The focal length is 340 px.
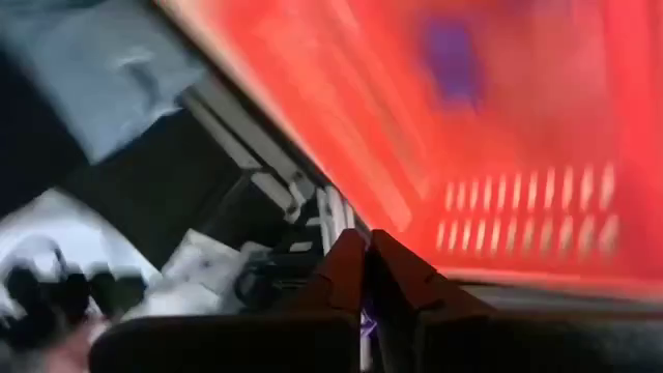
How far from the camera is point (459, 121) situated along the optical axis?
6.47 inches

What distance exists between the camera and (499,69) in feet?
0.451

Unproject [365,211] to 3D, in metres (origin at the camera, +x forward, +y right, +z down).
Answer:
(0.168, 0.014, 0.013)

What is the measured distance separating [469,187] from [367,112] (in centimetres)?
7.1

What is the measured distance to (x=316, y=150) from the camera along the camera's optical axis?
0.486 ft

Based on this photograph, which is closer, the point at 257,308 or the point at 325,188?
the point at 325,188

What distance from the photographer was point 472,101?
0.153 meters

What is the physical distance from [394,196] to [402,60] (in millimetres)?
69

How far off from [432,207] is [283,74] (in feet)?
0.367

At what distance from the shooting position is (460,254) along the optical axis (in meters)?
0.170

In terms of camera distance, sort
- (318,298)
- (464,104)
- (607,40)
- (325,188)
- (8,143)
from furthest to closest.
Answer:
(8,143) > (325,188) > (464,104) > (607,40) > (318,298)

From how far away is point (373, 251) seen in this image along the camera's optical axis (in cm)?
8.9

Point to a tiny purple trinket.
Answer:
(365, 323)

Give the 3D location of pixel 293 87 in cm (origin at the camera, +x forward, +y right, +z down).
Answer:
(13.8, -1.8, -4.1)

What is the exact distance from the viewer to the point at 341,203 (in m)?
0.271

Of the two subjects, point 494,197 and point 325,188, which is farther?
point 325,188

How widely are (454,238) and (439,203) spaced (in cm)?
2.4

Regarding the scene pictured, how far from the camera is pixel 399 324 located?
0.070 metres
